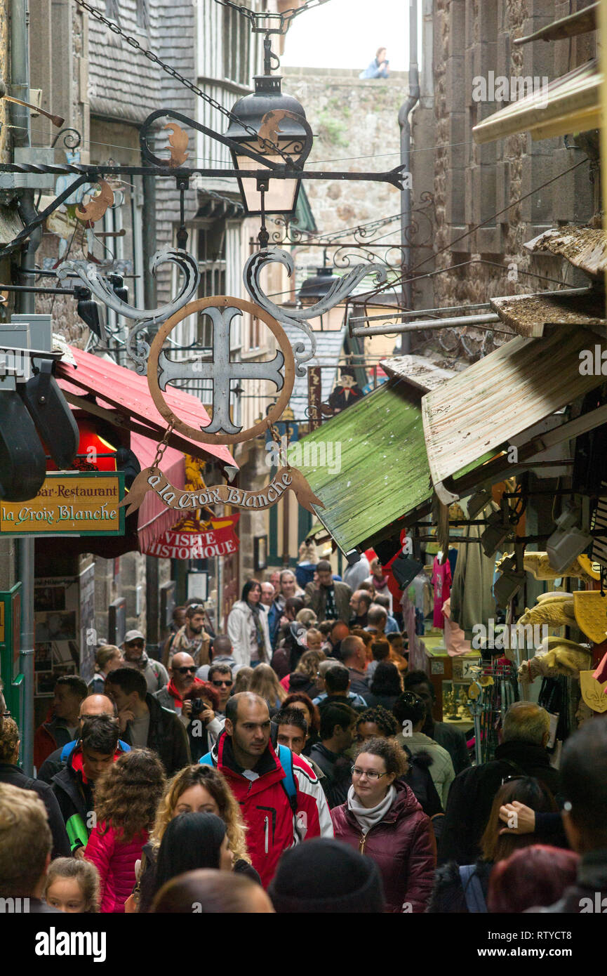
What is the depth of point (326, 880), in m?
6.410
